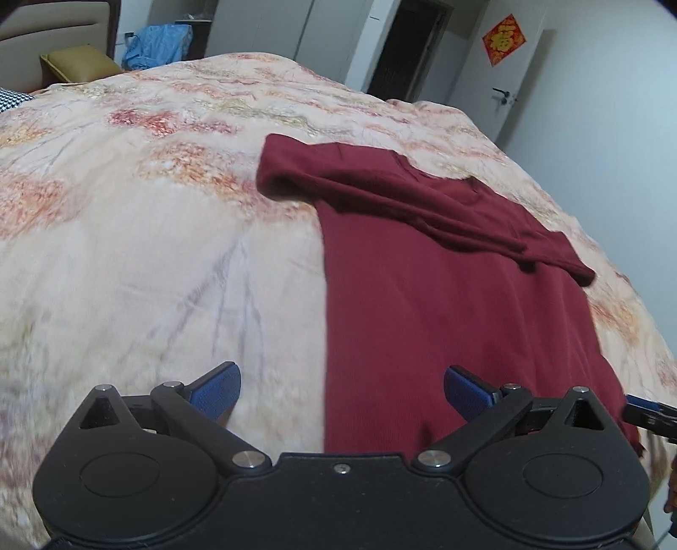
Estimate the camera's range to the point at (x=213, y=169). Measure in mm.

296 millimetres.

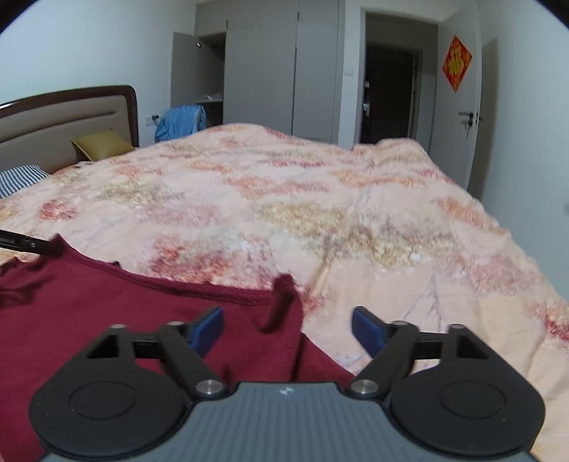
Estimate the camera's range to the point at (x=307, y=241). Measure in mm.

377 millimetres.

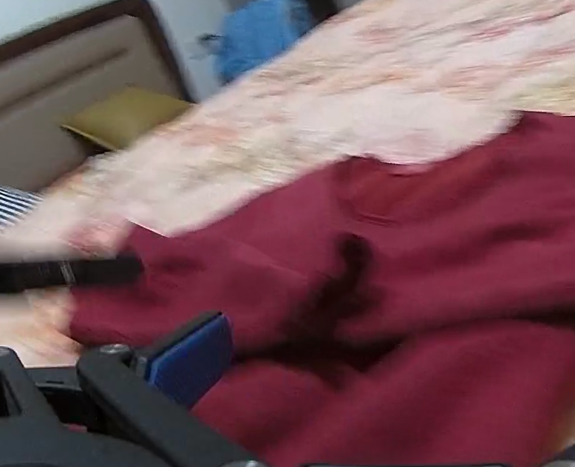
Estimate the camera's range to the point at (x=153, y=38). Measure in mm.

2261 millimetres.

